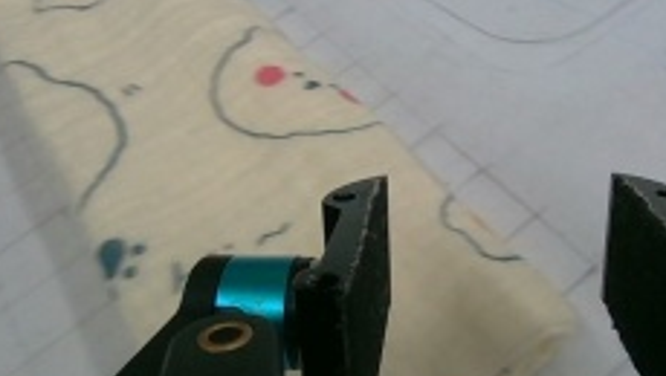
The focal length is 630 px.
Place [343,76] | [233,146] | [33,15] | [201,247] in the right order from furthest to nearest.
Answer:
1. [33,15]
2. [343,76]
3. [233,146]
4. [201,247]

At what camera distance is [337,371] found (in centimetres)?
7.2

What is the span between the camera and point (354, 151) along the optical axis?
15.0 centimetres

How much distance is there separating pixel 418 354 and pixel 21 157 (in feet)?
0.498

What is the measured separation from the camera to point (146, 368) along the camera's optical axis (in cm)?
7.4

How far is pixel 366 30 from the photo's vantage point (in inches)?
7.98

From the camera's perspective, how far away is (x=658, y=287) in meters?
0.076

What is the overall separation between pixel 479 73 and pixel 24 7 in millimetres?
154

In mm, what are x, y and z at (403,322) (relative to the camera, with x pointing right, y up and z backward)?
(13, -24, -111)

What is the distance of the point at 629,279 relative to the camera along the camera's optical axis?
0.280 feet

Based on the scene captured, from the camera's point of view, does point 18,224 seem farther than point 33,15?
No

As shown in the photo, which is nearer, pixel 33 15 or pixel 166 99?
pixel 166 99

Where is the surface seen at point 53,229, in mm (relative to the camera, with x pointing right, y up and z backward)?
(-78, -12, -192)

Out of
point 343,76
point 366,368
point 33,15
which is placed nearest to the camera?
point 366,368

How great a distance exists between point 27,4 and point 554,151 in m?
0.181

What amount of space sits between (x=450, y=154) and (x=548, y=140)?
2.6 cm

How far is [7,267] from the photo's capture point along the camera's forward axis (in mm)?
189

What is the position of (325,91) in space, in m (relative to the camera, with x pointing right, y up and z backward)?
(-0.001, 0.025, -0.167)

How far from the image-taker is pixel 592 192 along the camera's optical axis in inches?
5.78

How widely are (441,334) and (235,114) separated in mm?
85

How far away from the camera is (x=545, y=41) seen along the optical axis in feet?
0.585

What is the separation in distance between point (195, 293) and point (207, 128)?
9.5 cm

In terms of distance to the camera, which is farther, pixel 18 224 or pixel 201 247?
pixel 18 224
